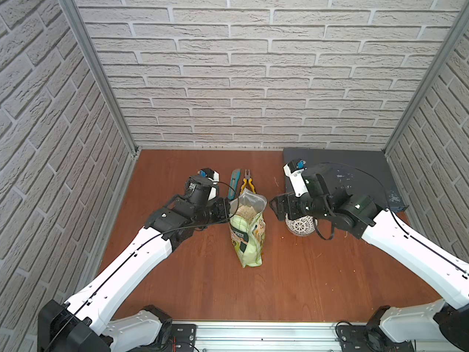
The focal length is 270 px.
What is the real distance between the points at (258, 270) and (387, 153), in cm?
82.8
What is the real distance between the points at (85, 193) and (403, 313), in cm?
97.9
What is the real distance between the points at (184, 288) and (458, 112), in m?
1.04
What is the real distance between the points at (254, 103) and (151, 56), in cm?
41.4
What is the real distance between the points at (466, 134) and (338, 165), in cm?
42.5
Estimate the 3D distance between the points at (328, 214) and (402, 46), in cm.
72.2
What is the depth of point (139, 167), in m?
1.17
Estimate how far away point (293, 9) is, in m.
0.82
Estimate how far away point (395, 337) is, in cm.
62.0
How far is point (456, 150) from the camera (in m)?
0.86
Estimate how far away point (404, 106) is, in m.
1.09
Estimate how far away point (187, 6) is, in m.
0.81
